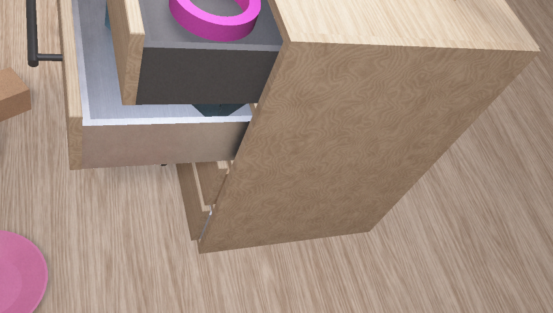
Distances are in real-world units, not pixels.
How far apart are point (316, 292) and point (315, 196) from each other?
6.94 inches

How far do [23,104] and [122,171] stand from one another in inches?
7.45

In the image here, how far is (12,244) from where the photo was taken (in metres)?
0.697

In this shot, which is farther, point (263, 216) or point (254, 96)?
point (263, 216)

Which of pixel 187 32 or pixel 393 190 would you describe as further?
pixel 393 190

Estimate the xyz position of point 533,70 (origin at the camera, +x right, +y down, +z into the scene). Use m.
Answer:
(0.693, -0.233, 1.390)

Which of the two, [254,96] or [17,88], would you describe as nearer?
[254,96]

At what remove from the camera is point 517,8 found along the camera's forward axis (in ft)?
5.146

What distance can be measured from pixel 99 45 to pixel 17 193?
0.869 ft

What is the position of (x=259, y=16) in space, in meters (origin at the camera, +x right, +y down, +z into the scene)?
(-0.021, -0.170, 0.627)

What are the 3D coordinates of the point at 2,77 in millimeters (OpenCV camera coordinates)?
(-426, -122, 804)

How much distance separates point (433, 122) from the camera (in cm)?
64.4

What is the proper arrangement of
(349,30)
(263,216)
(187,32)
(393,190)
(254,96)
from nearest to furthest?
(349,30)
(254,96)
(187,32)
(263,216)
(393,190)

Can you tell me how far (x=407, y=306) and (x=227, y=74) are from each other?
54.4 centimetres

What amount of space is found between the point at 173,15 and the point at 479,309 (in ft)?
2.287

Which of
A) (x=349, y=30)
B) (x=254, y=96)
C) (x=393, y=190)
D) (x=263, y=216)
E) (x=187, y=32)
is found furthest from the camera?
(x=393, y=190)

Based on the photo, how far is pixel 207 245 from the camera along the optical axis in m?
0.769

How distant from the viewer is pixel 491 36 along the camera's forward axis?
56.3 cm

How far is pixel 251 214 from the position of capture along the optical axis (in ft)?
2.372

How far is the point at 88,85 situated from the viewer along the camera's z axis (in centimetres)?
62.3

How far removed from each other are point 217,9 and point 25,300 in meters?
0.444

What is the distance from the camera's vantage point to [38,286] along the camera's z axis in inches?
26.53

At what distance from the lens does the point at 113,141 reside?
0.534 meters
